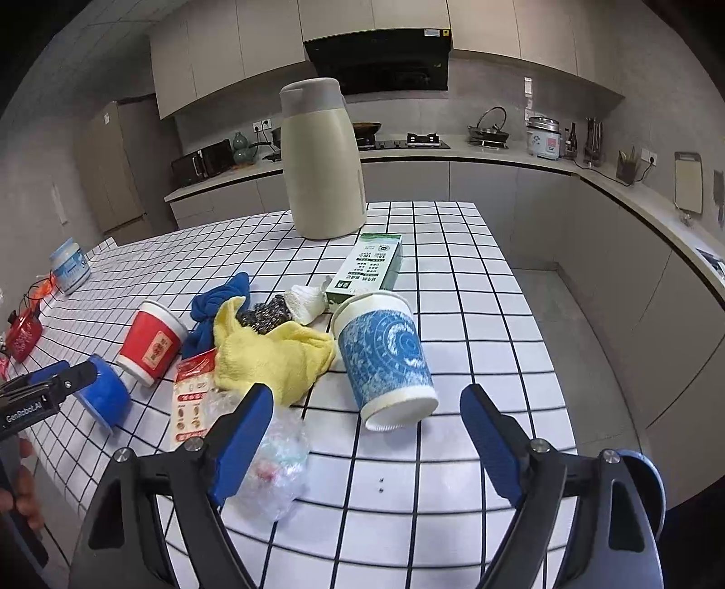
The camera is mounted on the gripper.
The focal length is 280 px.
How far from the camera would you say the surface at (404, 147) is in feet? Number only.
5

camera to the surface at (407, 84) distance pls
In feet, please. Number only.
5

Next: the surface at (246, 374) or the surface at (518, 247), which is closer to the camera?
surface at (246, 374)

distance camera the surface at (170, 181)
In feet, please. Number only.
6

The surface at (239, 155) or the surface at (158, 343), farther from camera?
surface at (239, 155)

